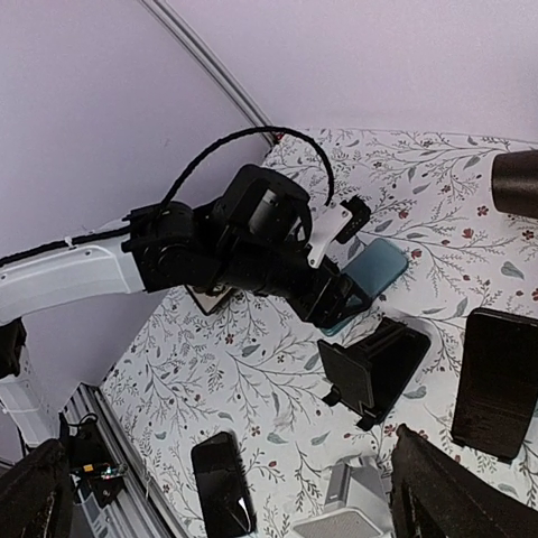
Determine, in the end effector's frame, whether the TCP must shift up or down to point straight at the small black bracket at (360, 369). It's down in the gripper's frame.
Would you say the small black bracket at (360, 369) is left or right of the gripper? Easy: right.
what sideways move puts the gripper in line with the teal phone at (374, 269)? Estimate: 19.7 cm right.
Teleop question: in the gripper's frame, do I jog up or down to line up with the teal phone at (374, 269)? Shift down.
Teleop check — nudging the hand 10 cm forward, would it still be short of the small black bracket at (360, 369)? yes
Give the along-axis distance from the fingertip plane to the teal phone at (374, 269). Approximately 36.8 cm.
